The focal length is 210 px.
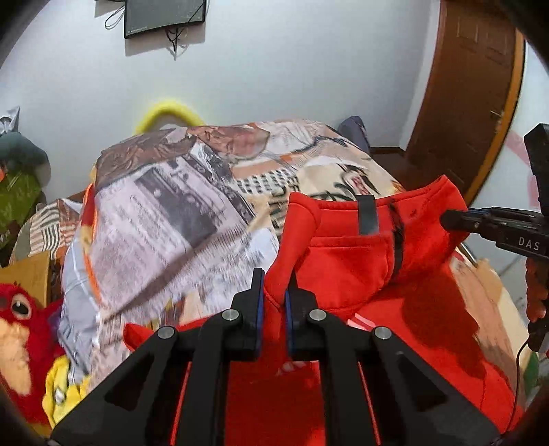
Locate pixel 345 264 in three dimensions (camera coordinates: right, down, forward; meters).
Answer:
(0.050, 0.031, 0.142)

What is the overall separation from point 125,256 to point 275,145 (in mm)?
403

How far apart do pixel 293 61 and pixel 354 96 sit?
572mm

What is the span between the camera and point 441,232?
0.453 ft

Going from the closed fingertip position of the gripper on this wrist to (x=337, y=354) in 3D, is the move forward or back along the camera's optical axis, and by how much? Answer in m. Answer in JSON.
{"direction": "back", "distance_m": 0.075}

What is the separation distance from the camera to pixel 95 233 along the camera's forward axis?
245 mm

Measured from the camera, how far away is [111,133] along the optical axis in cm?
82.0

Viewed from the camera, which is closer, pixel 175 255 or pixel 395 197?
pixel 395 197

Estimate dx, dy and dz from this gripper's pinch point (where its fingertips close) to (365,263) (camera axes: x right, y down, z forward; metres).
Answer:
(0.067, -0.004, 0.012)

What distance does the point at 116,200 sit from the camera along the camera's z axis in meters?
0.269

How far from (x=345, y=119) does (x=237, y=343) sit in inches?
61.01

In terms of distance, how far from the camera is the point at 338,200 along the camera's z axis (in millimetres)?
381

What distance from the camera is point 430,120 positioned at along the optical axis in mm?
1405

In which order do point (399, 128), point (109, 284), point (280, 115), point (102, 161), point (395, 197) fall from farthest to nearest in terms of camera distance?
point (399, 128), point (280, 115), point (102, 161), point (109, 284), point (395, 197)

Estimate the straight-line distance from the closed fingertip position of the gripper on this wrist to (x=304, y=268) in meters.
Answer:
0.020

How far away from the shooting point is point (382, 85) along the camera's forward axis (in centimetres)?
126.5

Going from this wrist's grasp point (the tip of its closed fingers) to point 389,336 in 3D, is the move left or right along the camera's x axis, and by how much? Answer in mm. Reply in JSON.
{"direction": "right", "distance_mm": 42}

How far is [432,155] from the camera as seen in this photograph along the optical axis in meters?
1.529

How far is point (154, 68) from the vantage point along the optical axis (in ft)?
2.322

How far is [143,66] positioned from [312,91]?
1022 millimetres

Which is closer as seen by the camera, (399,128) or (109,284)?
(109,284)

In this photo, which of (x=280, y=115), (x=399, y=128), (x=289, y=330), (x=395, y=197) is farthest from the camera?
(x=399, y=128)

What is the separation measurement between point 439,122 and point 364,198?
205.0 centimetres

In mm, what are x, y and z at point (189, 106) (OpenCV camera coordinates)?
(-463, -625, 950)

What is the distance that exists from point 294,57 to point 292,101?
302mm

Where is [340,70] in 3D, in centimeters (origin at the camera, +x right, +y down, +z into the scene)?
(43.7, -101.2, 109.1)

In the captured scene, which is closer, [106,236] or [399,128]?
[106,236]
